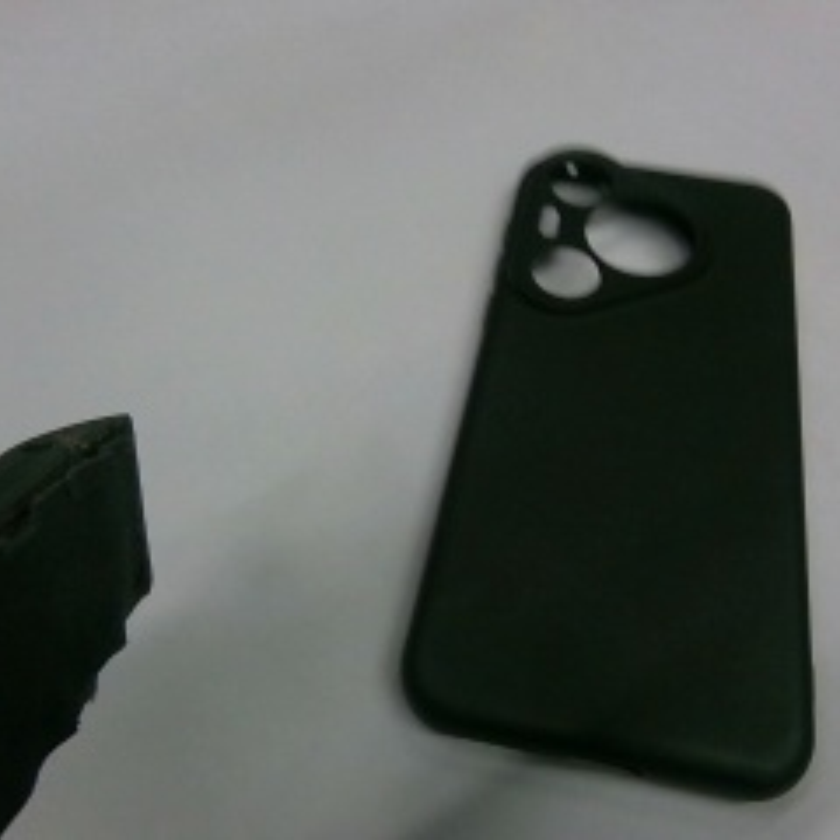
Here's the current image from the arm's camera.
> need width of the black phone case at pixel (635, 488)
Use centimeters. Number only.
7.6
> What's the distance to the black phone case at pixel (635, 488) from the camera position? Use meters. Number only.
0.164
